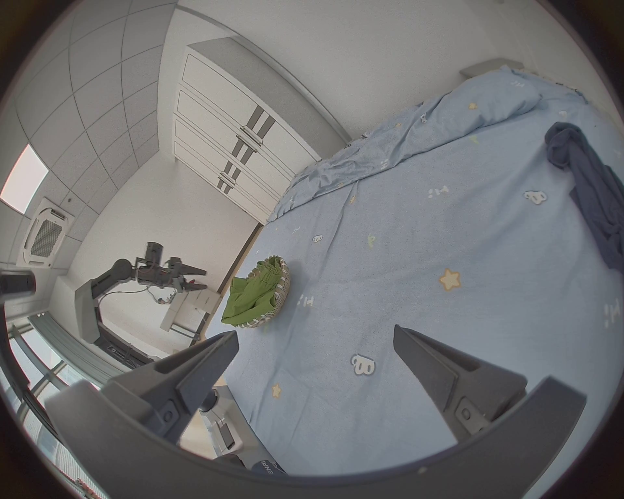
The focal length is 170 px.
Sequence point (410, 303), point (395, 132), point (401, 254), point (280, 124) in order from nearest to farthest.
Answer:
point (410, 303) < point (401, 254) < point (395, 132) < point (280, 124)

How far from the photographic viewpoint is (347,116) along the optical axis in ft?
4.221

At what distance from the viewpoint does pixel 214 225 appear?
3.027 metres

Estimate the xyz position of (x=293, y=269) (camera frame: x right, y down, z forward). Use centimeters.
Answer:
(-6.2, 7.0, 60.3)

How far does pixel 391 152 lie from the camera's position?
20.38 inches

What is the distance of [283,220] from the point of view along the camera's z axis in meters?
1.086

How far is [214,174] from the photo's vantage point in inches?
75.41

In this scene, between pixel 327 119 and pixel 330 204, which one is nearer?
pixel 330 204

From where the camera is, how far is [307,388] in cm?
28.4

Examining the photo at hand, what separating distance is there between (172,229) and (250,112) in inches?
106.24

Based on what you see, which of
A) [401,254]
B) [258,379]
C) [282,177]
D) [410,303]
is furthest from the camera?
[282,177]

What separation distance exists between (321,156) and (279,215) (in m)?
0.595

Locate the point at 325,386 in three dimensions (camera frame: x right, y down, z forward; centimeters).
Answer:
(2.7, 25.6, 26.5)

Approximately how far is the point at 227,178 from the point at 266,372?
217.0cm

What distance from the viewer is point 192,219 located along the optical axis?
9.158 ft

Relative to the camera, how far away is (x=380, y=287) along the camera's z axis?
318mm

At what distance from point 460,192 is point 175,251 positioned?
370.8cm

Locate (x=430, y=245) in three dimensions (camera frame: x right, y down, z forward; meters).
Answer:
(0.231, -0.010, 0.283)

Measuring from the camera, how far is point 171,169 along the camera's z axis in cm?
250.7

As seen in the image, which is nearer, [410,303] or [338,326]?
[410,303]

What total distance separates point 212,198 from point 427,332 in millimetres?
3704

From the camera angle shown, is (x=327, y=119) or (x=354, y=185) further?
(x=327, y=119)

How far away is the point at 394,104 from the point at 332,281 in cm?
155.6
